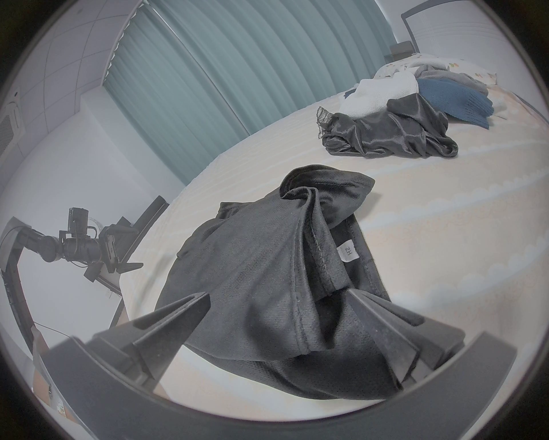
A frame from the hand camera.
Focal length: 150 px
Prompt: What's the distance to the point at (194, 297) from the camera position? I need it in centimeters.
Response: 8.1 centimeters

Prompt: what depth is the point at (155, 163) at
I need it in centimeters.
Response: 193.4 centimeters

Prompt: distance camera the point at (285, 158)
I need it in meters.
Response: 0.351 meters

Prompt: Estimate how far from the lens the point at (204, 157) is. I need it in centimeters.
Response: 185.8 centimeters

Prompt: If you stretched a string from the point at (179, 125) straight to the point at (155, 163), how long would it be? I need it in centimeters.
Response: 88.2 centimeters

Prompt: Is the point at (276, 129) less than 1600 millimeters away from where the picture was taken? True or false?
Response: true

